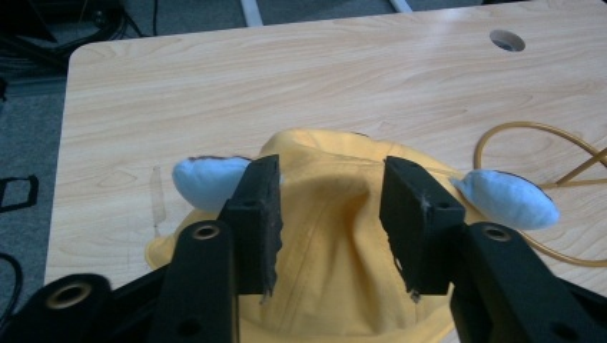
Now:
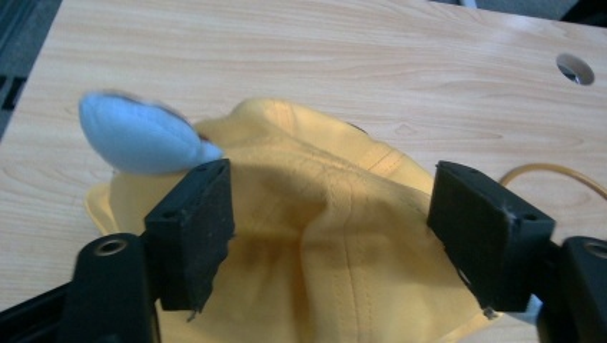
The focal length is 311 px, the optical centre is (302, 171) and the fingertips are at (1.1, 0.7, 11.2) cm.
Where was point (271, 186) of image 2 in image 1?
[320, 194]
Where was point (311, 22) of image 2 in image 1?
[279, 58]
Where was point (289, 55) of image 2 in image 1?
[271, 90]
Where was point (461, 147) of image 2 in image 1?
[436, 128]
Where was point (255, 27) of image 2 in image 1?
[235, 75]
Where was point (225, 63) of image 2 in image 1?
[220, 111]
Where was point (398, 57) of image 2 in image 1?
[361, 68]
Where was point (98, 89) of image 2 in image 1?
[118, 160]
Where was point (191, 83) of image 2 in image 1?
[196, 135]
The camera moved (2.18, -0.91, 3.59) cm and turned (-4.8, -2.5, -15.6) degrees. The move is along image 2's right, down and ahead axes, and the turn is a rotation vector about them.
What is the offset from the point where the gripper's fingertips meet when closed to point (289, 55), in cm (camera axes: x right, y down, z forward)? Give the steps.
Match in image 1: (271, 90)
Lens distortion: small
Without the rotation = (271, 90) rotated by (4.8, 2.5, 15.6) degrees = (311, 58)
Shift in x = 311 - 289 = 22 px
Pixels from centre = 311 - 302 = 9 px
Depth = (focal length * move right - pixels from centre * move ahead) / shift = (311 * 2.18 - 9 * 3.59) / 22 = (677.98 - 32.31) / 22 = 645.67 / 22 = 29.3 cm
Right of the camera = (x - centre x) * depth / focal length = (289 - 302) * 29.3 / 311 = -1.2 cm
Down from the camera = (y - centre y) * depth / focal length = (55 - 171) * 29.3 / 311 = -10.9 cm
From the fingertips = (right, down, depth) - fingertips = (-1.2, -10.9, 29.3) - (1.1, 0.7, 11.2) = (-2.3, -11.6, 18.1) cm
Would closing now pinch that exact spot? no
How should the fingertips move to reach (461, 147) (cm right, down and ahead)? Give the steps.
Match in image 1: (436, 128)
Lens distortion: small
Without the rotation = (436, 128) rotated by (4.8, 2.5, 15.6) degrees = (464, 141)
Shift in y = 141 - 147 = -6 px, too small to triangulate
Depth ≈ 28.9 cm
Right of the camera = (x - centre x) * depth / focal length = (461 - 302) * 28.9 / 311 = 14.8 cm
Down from the camera = (y - centre y) * depth / focal length = (147 - 171) * 28.9 / 311 = -2.2 cm
From the fingertips = (right, down, depth) - fingertips = (14.8, -2.2, 28.9) - (1.1, 0.7, 11.2) = (13.7, -2.9, 17.7) cm
Would closing now pinch that exact spot? no
